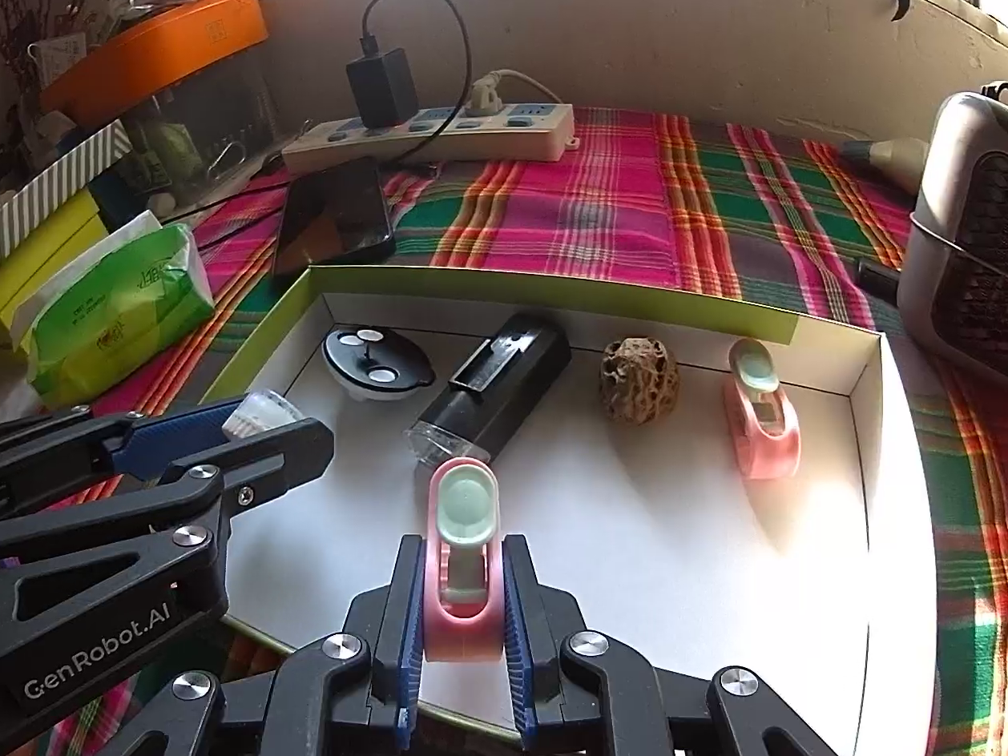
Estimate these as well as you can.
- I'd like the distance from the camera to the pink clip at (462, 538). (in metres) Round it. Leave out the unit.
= 0.11
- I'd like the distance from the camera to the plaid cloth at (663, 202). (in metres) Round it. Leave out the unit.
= 0.26
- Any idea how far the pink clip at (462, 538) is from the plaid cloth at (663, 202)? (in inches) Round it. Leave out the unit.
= 10
